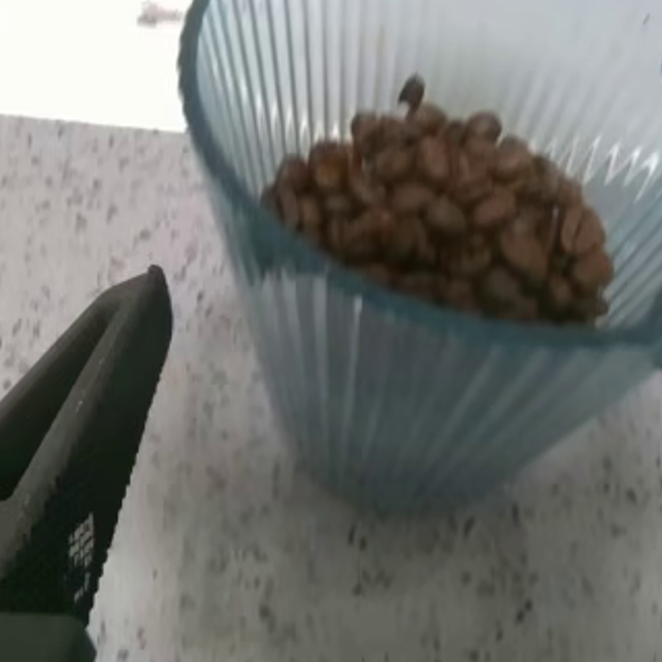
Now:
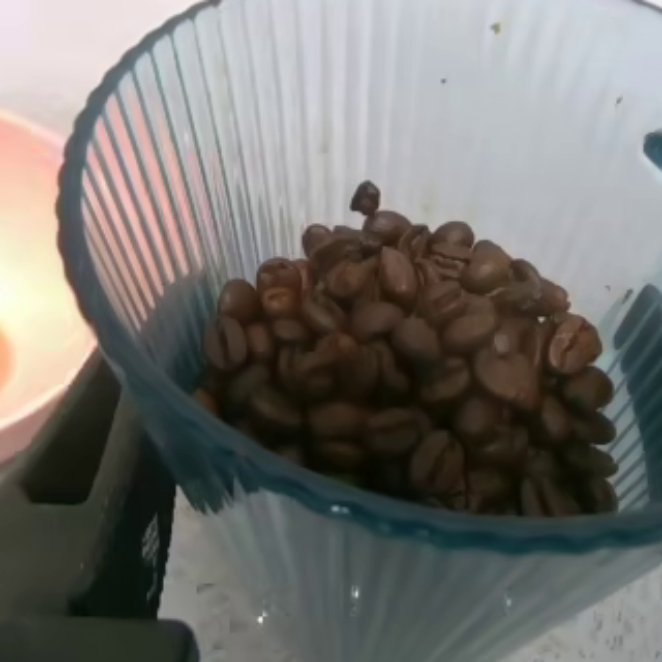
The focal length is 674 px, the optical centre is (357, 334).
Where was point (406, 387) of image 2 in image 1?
moved
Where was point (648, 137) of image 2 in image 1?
moved
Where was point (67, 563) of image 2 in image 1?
on the gripper
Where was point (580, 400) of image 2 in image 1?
moved
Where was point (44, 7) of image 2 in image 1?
out of view
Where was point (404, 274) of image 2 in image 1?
moved
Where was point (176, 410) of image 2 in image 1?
on the gripper
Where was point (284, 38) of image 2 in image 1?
out of view
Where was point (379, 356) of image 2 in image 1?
moved
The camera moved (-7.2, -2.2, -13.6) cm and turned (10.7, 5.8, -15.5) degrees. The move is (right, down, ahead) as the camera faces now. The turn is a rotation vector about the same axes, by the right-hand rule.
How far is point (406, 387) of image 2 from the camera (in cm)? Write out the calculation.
In image 1: it moved, so can't triangulate
Depth by eye ≈ 11.0 cm
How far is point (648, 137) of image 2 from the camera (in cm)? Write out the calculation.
In image 1: it moved, so can't triangulate
Depth by eye ≈ 12.0 cm
